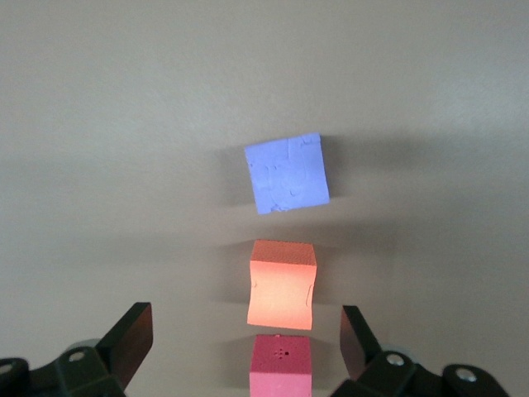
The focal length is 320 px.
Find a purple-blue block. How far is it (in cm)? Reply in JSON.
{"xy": [287, 174], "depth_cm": 26.3}
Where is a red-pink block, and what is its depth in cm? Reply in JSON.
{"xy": [282, 368], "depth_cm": 31.0}
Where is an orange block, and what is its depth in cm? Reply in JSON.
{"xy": [282, 284], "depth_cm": 28.6}
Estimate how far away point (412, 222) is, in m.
0.322
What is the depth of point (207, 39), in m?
0.301
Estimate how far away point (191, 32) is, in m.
0.300
